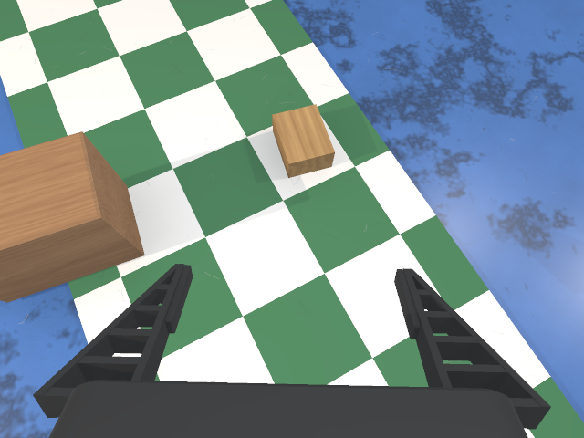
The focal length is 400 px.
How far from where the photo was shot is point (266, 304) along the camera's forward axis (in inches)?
9.23

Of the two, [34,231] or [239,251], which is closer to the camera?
[34,231]

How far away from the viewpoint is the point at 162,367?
0.724 feet

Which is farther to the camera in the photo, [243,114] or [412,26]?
[412,26]

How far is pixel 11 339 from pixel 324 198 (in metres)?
0.203

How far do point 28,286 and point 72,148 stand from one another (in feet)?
0.280

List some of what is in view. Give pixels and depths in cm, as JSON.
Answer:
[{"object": "block", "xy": [303, 140], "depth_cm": 25.5}]

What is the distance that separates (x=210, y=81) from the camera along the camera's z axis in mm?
295

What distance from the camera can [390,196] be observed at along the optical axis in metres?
0.262

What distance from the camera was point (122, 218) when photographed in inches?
8.75

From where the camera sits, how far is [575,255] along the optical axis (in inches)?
9.92

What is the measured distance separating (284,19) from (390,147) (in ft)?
0.455

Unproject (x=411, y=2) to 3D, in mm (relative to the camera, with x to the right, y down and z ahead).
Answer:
(100, -181, 332)

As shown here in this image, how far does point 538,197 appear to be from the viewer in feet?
0.875

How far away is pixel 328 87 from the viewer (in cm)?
29.5

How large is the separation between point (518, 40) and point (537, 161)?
11.2cm

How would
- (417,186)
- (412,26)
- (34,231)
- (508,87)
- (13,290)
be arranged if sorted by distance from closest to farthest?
1. (34,231)
2. (13,290)
3. (417,186)
4. (508,87)
5. (412,26)

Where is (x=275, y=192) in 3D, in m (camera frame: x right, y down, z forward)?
(-0.011, -0.018, 0.262)
